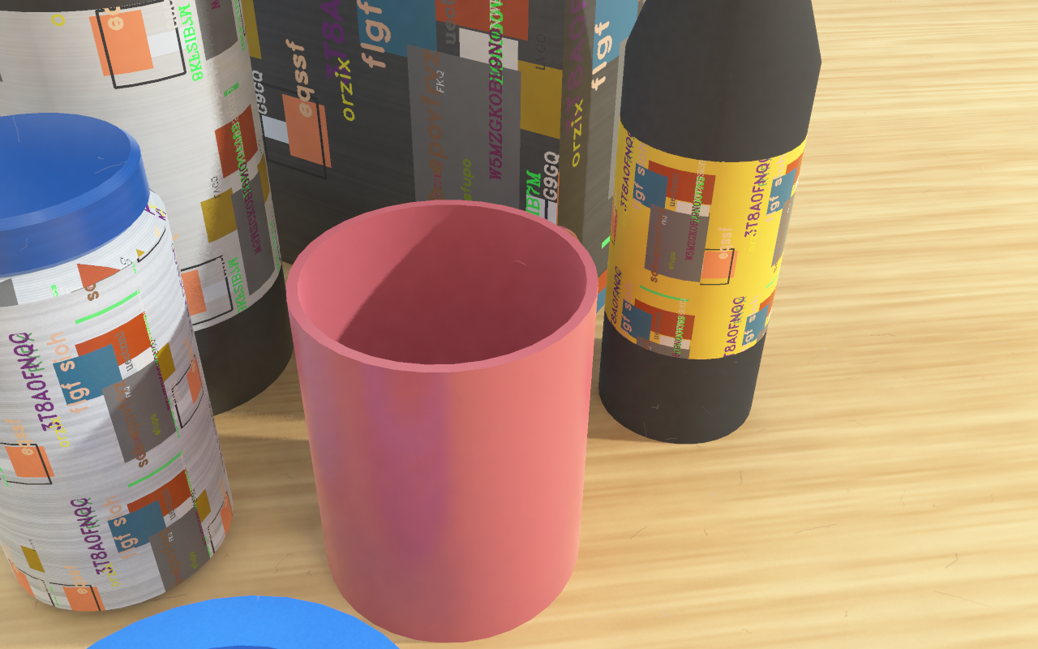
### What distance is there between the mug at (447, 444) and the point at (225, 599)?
About 67 millimeters.

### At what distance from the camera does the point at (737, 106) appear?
About 279 millimeters from the camera.

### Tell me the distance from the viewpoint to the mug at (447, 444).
Looks like 240 millimeters.

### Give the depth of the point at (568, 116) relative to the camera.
The point at (568, 116) sits about 336 millimeters away.

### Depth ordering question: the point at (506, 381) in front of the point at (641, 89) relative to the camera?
yes

